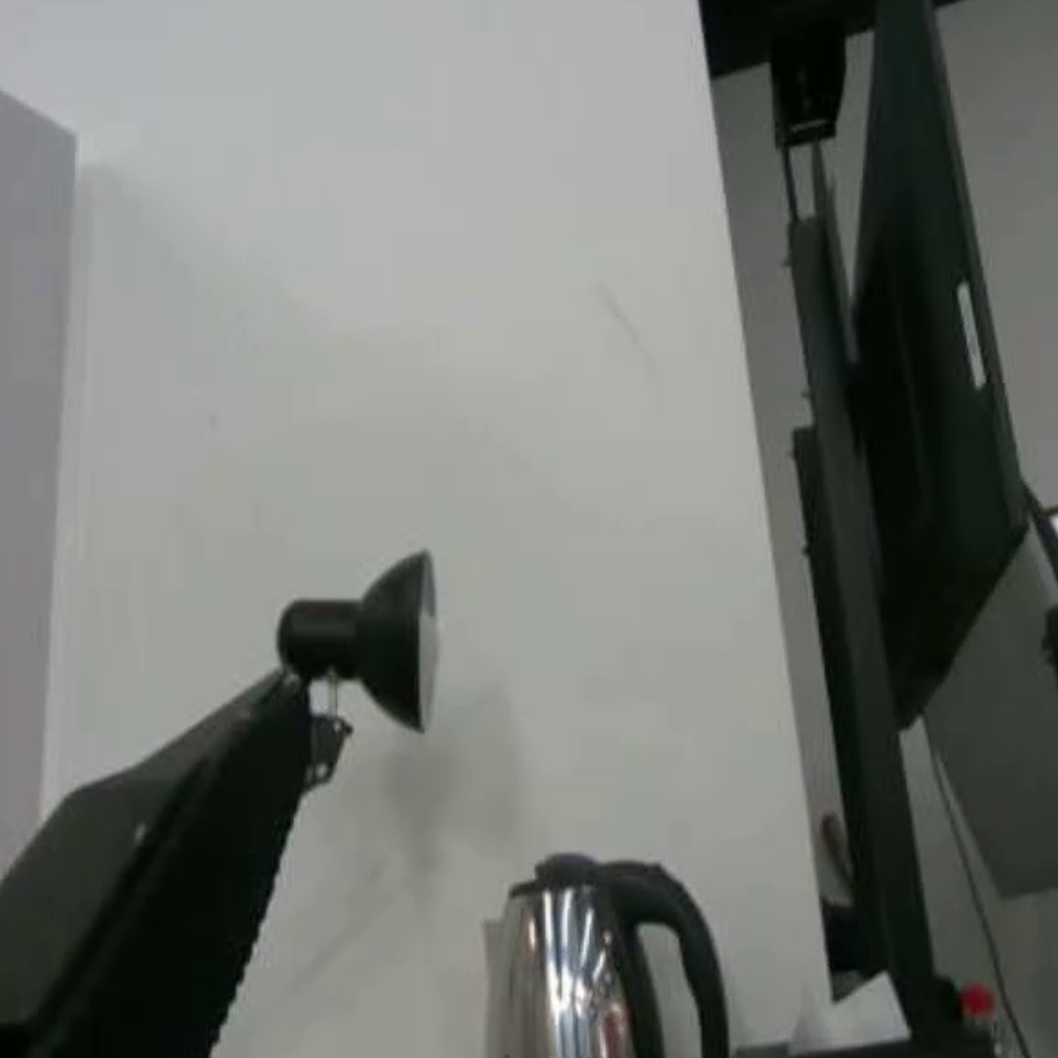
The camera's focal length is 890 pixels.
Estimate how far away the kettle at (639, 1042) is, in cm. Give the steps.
Actual size ≈ 19.8 cm
Edges: (489, 1042), (726, 1042)
Apparent size = 726 - 489 = 237 px
Distance = focal length · actual size / apparent size = 890 · 19.8 / 237 = 74.4 cm
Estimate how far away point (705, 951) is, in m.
0.752
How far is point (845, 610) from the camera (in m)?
0.987
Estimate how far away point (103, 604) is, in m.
1.040
